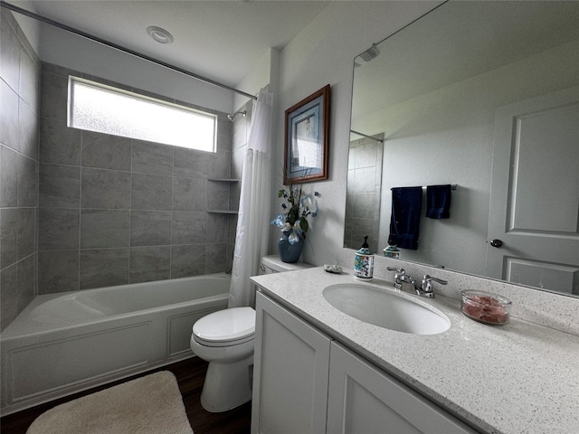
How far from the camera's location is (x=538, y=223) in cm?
74

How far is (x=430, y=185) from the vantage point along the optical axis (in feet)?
3.32

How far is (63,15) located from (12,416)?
259 centimetres

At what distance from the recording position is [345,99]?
1393 mm

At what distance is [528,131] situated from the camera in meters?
0.76

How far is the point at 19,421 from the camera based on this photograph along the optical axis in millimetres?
1225

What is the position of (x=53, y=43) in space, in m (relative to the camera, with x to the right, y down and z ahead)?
(-1.84, -1.35, 1.78)

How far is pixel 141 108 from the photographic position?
2.20m

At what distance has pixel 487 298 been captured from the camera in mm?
754

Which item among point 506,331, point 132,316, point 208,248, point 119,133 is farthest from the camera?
point 208,248

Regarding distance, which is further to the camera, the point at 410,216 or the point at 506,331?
the point at 410,216

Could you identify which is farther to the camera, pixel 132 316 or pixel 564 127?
pixel 132 316

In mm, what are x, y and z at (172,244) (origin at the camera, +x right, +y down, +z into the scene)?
(-1195, 281, 2330)

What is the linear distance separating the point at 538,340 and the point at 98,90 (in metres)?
3.11

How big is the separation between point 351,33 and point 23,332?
2591mm

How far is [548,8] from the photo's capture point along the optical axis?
0.75 m

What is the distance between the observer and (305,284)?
1.04m

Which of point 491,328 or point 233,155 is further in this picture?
point 233,155

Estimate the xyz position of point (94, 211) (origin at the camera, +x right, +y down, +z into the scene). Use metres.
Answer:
(-1.68, -0.05, 1.97)

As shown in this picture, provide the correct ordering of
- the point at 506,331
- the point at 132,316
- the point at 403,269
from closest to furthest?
the point at 506,331 < the point at 403,269 < the point at 132,316

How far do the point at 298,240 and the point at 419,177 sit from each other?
80cm

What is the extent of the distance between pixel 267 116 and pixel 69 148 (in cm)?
164

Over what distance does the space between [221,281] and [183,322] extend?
70 cm
